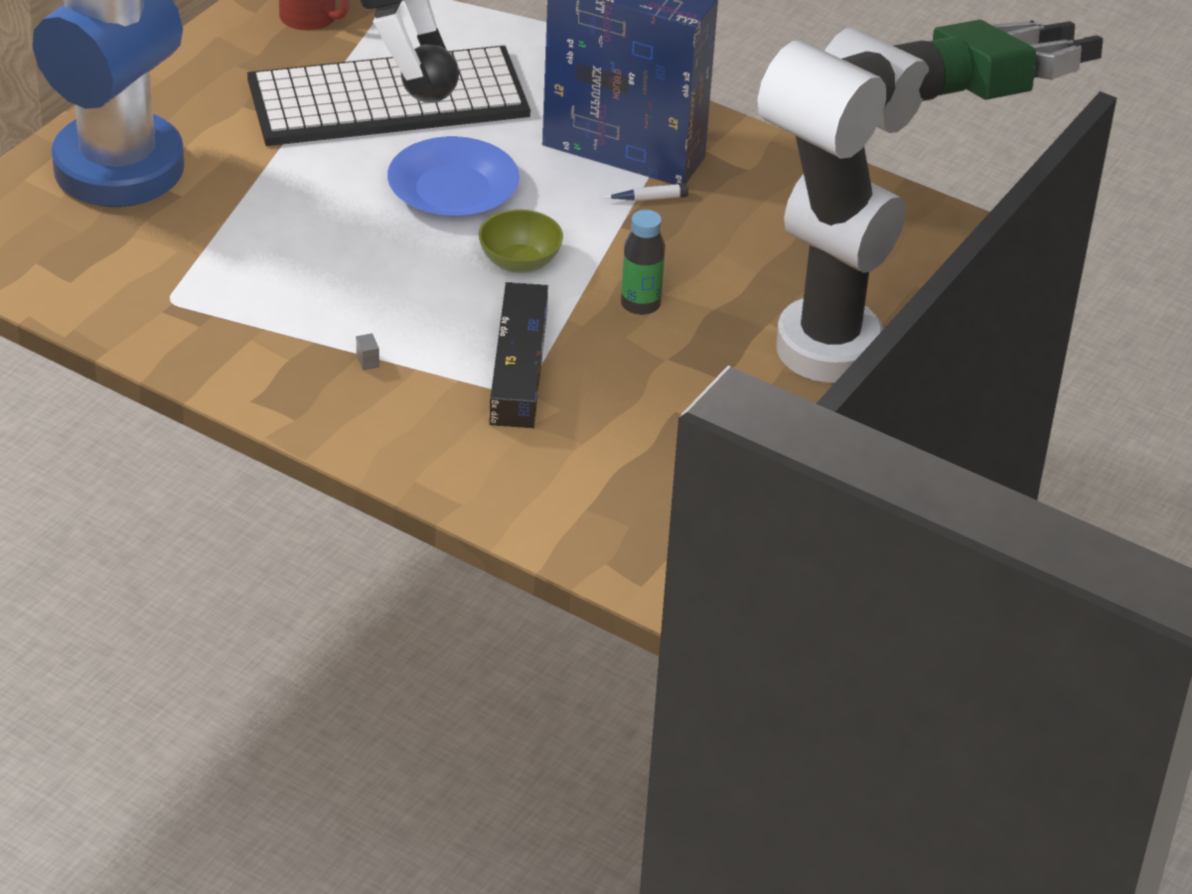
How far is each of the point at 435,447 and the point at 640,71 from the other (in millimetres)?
521

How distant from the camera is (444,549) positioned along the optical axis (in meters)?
2.754

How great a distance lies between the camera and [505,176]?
3137mm

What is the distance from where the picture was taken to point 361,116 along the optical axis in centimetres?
320.2

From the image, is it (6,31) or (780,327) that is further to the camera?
(6,31)

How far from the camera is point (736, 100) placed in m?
4.551

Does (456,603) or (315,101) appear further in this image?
(456,603)

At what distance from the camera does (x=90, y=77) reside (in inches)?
117.45

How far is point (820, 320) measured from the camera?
2897 mm

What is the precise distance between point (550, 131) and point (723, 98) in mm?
1405

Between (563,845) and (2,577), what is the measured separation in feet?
2.751

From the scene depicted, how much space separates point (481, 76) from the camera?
327.0 centimetres

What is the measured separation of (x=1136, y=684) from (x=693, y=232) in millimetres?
1382

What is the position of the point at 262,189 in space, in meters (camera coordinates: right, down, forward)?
(-0.362, -0.280, 3.124)

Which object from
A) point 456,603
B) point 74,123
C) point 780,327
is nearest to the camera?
point 780,327

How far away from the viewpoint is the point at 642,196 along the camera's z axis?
3127mm

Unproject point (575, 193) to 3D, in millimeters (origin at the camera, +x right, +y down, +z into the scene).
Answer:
(-22, -278, 3142)
